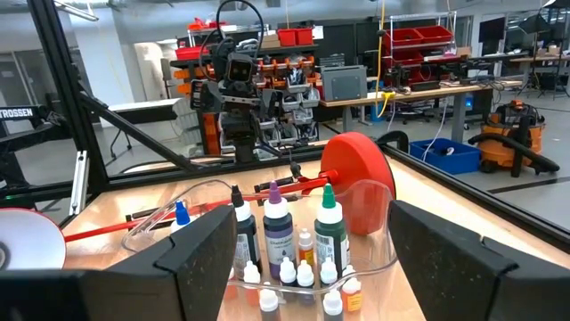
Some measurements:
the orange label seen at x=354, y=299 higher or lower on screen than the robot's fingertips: lower
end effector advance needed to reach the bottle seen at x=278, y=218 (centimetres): 19.1
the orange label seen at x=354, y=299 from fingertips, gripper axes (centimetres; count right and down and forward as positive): (6.2, 18.3, 13.3)
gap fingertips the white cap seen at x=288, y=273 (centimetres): 22.8
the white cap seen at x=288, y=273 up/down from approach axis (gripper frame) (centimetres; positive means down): 16.8
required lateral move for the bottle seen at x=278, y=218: left
